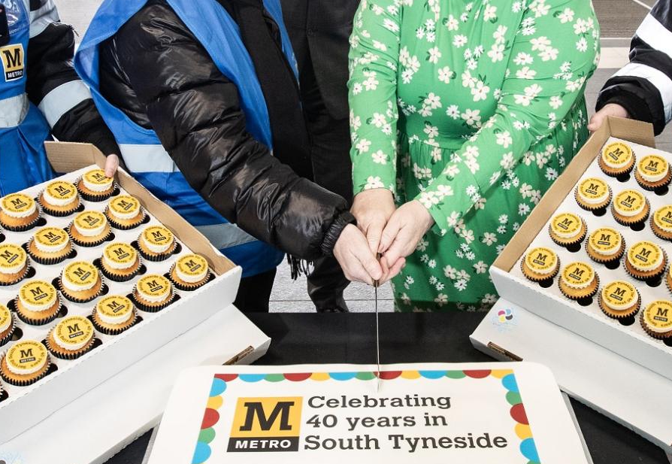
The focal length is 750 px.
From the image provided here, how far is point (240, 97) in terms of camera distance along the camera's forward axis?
1373mm

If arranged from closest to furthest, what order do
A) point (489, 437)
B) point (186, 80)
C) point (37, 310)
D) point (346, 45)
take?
point (489, 437)
point (37, 310)
point (186, 80)
point (346, 45)

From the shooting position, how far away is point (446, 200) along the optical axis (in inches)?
51.2

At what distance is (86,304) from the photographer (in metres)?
1.10

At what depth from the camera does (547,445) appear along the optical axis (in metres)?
0.84

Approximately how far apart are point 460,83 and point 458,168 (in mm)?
207

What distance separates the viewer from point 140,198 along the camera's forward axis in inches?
49.2

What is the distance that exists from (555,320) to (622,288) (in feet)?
0.35

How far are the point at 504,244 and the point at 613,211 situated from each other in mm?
385

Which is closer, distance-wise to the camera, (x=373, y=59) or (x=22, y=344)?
(x=22, y=344)

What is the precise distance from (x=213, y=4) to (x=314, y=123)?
929 millimetres

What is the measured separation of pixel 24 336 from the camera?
1046mm

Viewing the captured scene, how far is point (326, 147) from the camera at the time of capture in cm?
227

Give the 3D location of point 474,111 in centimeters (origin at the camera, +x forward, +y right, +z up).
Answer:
(144, 27, 24)

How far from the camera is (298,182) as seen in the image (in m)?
1.24

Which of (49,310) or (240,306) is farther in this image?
(240,306)

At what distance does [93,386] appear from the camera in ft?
3.37

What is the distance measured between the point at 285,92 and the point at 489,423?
0.86 meters

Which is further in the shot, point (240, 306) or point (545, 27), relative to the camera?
point (240, 306)

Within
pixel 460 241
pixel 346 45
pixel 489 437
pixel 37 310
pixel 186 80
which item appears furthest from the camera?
pixel 346 45

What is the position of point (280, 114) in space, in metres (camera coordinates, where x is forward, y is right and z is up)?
(1.52, -0.11, 0.24)

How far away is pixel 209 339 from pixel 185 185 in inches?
15.7

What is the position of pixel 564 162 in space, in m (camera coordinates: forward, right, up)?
(1.48, 0.46, 0.14)
